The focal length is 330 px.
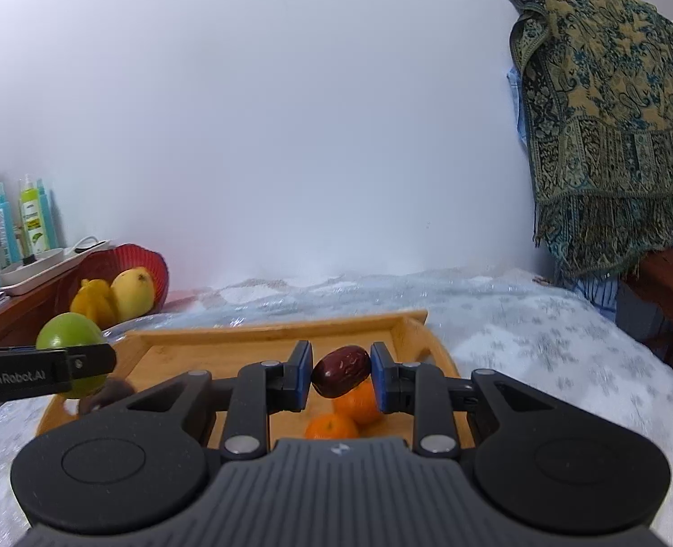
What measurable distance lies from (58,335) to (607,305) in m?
0.772

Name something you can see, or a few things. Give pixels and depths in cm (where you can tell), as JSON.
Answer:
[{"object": "dark red date", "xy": [340, 371], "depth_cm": 12.9}, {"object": "patterned cloth", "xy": [616, 115]}, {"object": "dark fruit", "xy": [108, 392]}, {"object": "tray", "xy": [219, 348], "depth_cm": 36.7}]

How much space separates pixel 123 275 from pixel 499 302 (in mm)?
550

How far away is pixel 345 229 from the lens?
25.46 inches

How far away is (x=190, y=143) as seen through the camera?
0.599 m

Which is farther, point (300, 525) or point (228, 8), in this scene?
point (228, 8)

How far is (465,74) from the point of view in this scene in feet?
1.757

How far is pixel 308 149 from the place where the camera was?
0.600 m

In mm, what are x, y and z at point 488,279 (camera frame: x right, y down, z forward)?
(253, 10, 523)

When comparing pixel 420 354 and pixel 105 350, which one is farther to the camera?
pixel 420 354

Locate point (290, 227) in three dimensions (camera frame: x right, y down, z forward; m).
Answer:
(-0.090, -0.089, 0.650)

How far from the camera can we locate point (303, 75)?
1.813 ft

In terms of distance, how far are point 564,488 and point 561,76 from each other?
0.707 meters

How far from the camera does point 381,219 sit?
63.8cm

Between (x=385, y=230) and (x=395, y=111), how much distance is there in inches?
9.07

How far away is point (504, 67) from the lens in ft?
1.713

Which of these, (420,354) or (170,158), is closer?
(420,354)

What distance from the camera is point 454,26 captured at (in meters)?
0.501
